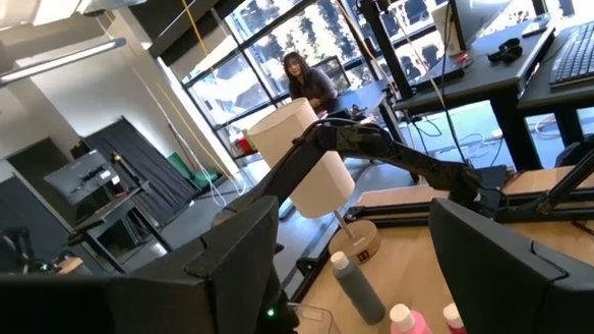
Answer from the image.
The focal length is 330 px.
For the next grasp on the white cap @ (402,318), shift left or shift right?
Right.

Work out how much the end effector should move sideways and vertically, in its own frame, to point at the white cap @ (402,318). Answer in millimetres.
Right by 94 mm and down by 295 mm.

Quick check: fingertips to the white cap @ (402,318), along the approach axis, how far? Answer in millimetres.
Around 236 mm.

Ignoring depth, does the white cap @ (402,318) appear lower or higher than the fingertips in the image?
Lower.

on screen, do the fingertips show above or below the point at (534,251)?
Above.

